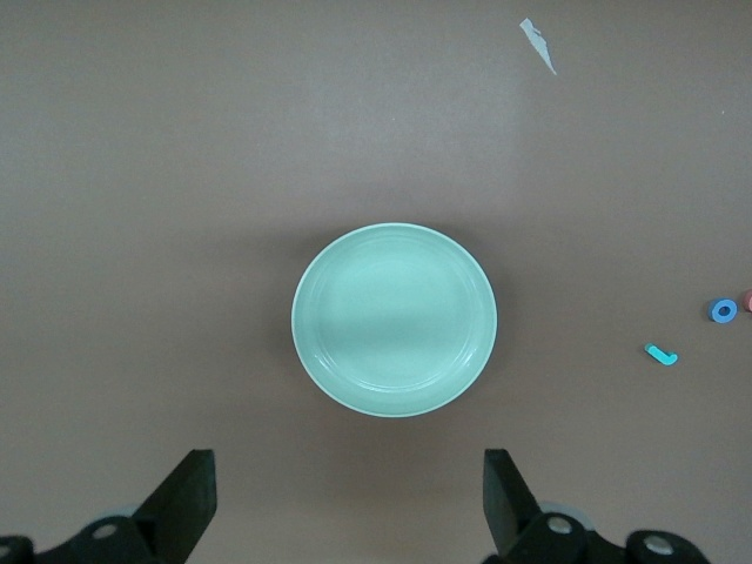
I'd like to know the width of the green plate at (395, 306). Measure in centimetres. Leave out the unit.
19.7
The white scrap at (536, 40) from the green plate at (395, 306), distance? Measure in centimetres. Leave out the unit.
27.3
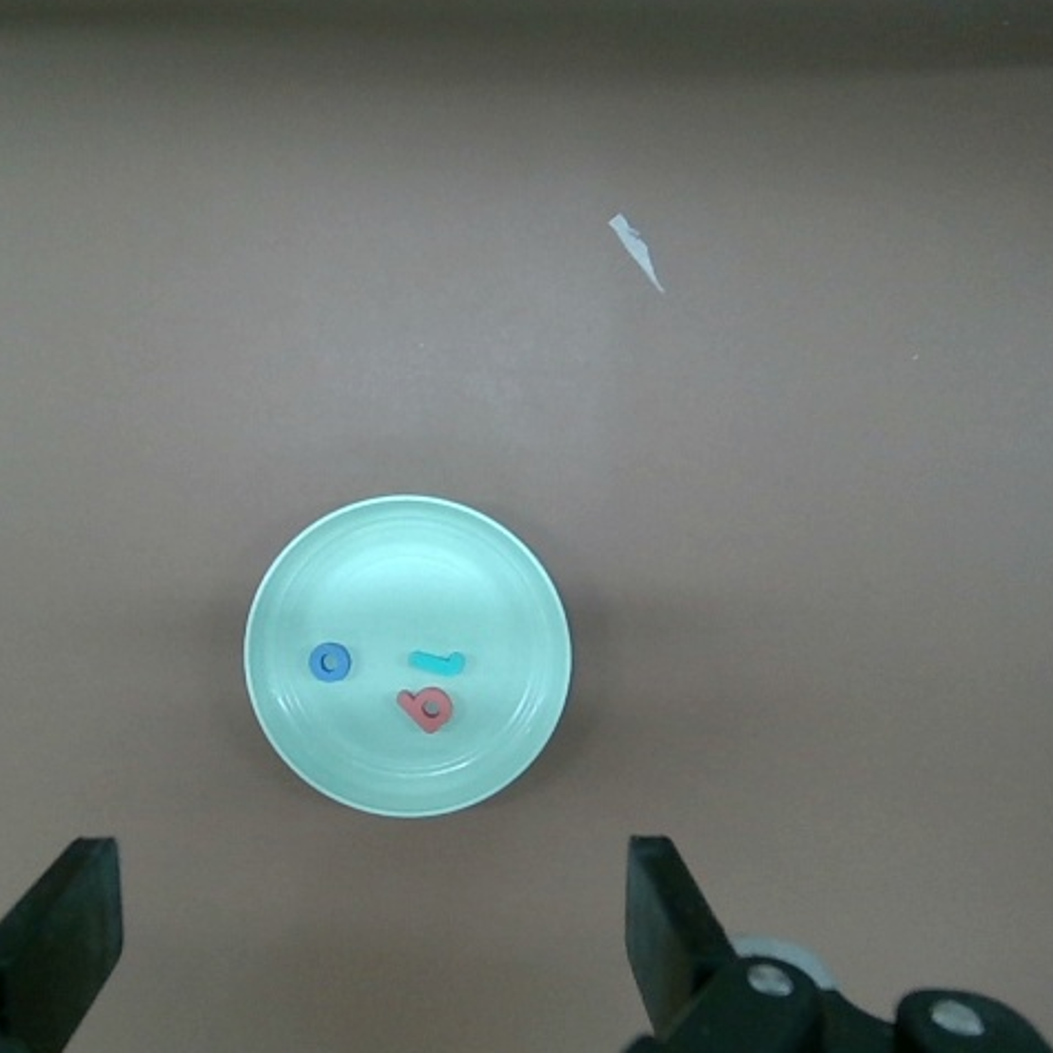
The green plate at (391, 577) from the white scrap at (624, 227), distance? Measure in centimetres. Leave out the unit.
25.7
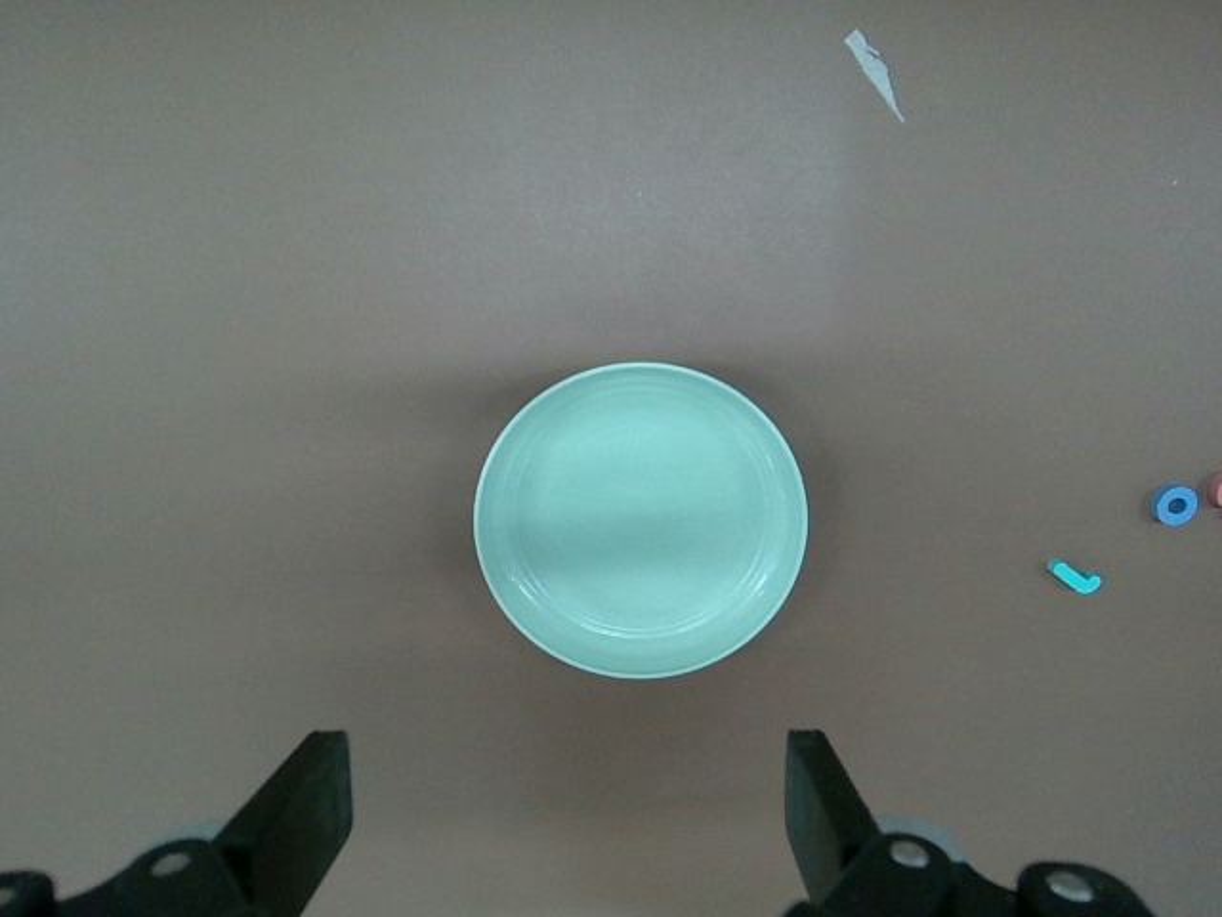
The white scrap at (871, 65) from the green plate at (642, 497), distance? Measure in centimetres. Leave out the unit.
27.3
